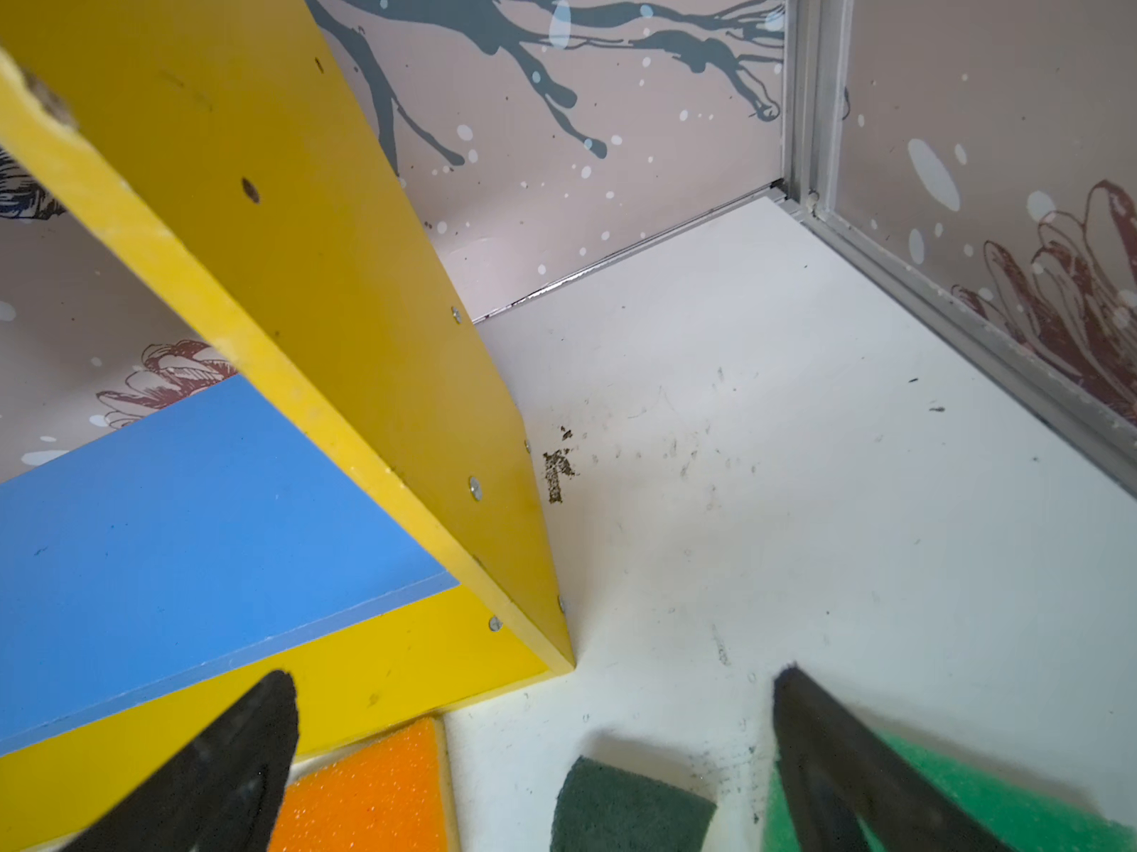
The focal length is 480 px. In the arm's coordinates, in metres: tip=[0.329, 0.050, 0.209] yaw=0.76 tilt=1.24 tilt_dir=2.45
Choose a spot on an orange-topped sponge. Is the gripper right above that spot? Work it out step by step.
Orange-topped sponge: at (374, 803)
Spot straight below the gripper: (661, 812)
Error right in the picture ≈ -0.154 m
Error up in the picture ≈ 0.007 m
Picture right, in the arm's axes = (cos(yaw), sin(yaw)) = (cos(0.76), sin(0.76)) = (0.725, 0.689)
Picture up, in the arm's axes = (-sin(yaw), cos(yaw)) = (-0.689, 0.725)
Move = error right · picture right + error up · picture up = -0.154 · (0.725, 0.689) + 0.007 · (-0.689, 0.725) = (-0.116, -0.101) m
Goal = tip + move = (0.329, 0.050) + (-0.116, -0.101) = (0.213, -0.051) m
Distance to move = √((-0.116)² + (-0.101)²) = 0.154 m
Lined up (within 0.02 m)? 0.154 ≥ 0.02, so no
